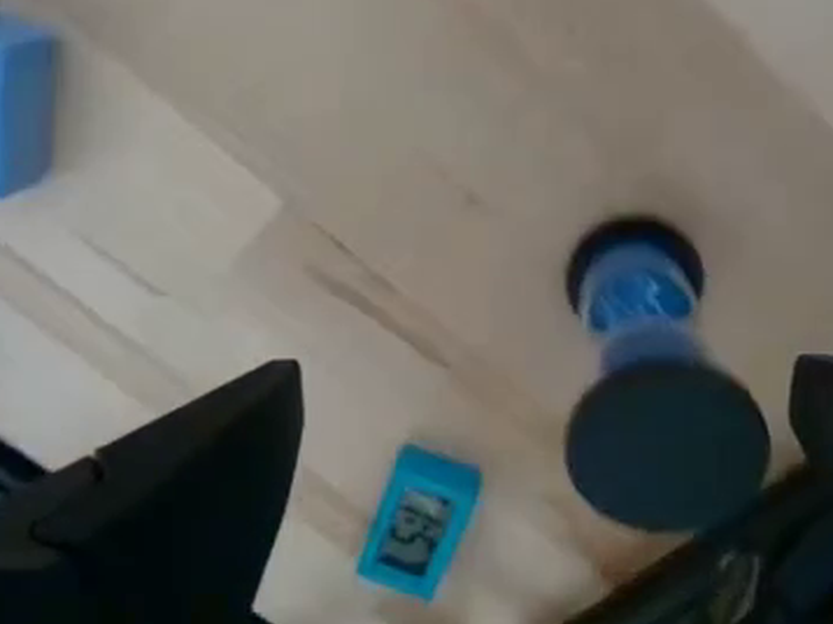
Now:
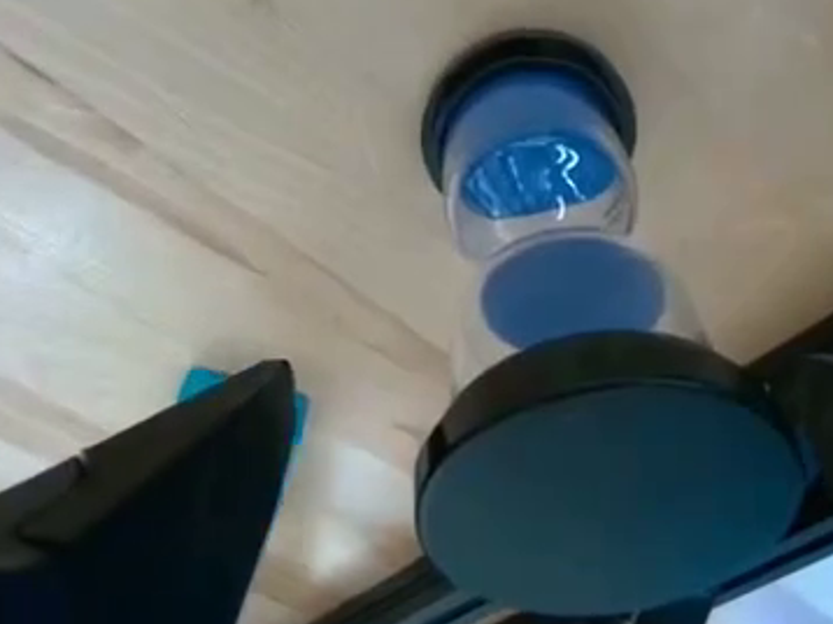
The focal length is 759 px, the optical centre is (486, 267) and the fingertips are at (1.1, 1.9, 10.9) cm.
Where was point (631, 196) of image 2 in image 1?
[698, 321]
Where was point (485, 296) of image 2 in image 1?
[604, 354]
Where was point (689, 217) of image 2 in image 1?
[749, 343]
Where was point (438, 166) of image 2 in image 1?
[576, 297]
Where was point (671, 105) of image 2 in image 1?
[729, 267]
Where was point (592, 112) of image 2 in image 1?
[672, 262]
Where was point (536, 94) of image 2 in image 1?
[637, 251]
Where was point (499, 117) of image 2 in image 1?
[614, 263]
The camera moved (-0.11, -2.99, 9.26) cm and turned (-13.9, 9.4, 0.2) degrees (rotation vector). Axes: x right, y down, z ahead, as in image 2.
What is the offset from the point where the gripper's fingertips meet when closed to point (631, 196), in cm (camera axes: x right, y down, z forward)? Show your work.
Match in image 1: (698, 321)
Lens distortion: small
Corrected for the turn = (698, 321) rotated by (13.9, -9.4, -0.2) degrees = (570, 136)
Shift in x = 570 − 631 = -61 px
Pixels from centre = 570 − 486 = 84 px
Depth = (focal length × move right − pixels from centre × move ahead) / shift = (759 × (-0.11) − 84 × 9.26) / (-61) = (-83.49 − 777.84) / (-61) = -861.33 / (-61) = 14.1 cm
Right of the camera = (x − centre x) × depth / focal length = (631 − 486) × 14.1 / 759 = 2.7 cm
Down from the camera = (y − centre y) × depth / focal length = (196 − 267) × 14.1 / 759 = -1.3 cm
Offset = (right, down, depth) − fingertips = (2.7, -1.3, 14.1) − (1.1, 1.9, 10.9) = (1.6, -3.2, 3.2) cm
Would the fingertips close on that exact spot? no
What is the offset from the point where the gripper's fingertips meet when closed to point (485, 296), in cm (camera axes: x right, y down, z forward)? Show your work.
Match in image 1: (604, 354)
Lens distortion: small
Corrected for the turn = (604, 354) rotated by (13.9, -9.4, -0.2) degrees = (478, 168)
Shift in y = 168 − 296 = -128 px
Pixels from centre = 168 − 267 = -99 px
Depth = (focal length × move down − pixels from centre × move ahead) / shift = (759 × (-2.99) − (-99) × 9.26) / (-128) = (-2269.41 − (-916.74)) / (-128) = -1352.67 / (-128) = 10.6 cm
Right of the camera = (x − centre x) × depth / focal length = (485 − 486) × 10.6 / 759 = 0.0 cm
Down from the camera = (y − centre y) × depth / focal length = (296 − 267) × 10.6 / 759 = 0.4 cm
Offset = (right, down, depth) − fingertips = (0.0, 0.4, 10.6) − (1.1, 1.9, 10.9) = (-1.1, -1.5, -0.3) cm
Would the fingertips close on that exact spot? maybe
